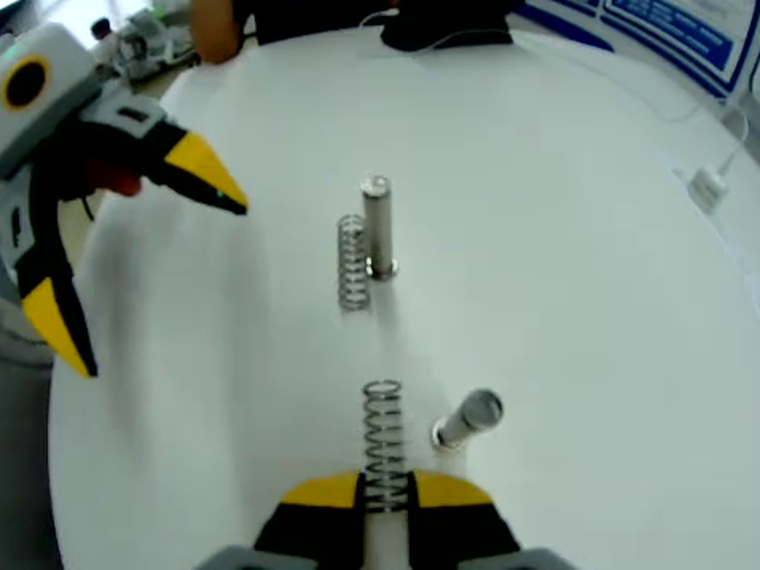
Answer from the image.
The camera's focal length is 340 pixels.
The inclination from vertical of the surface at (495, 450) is 90°.
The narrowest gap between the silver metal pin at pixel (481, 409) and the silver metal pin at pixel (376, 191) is 7.4 centimetres.
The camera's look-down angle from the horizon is 57°.
